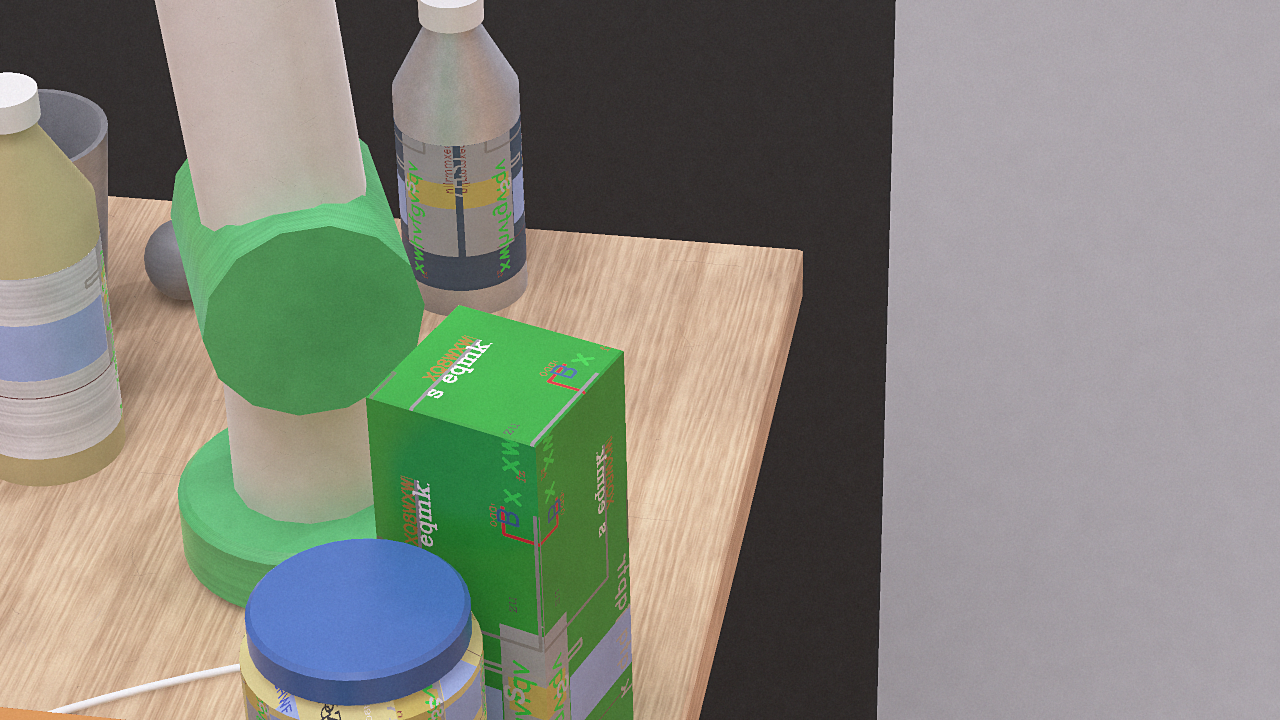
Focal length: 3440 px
Operator: between the bottle at <460, 162> and the jar at <362, 637> which is further from camera
Robot: Comparing the jar at <362, 637> and the bottle at <460, 162>, the more distant object is the bottle.
Operator: How far is the surface at <364, 437> from where the picture was taken?
Robot: The range from the camera to the surface at <364, 437> is 1.44 meters.
Operator: Tell me the distance from the viewpoint to the surface at <819, 160>.
Robot: The camera sees the surface at <819, 160> at a depth of 2.01 meters.
Operator: Determine whether the surface at <192, 645> is located at a distance greater than 3 meters from the camera. (yes/no)
Robot: No.
Operator: Please verify whether the lens is less than 0.6 meters from the surface at <525, 490>. (yes/no)
Robot: No.
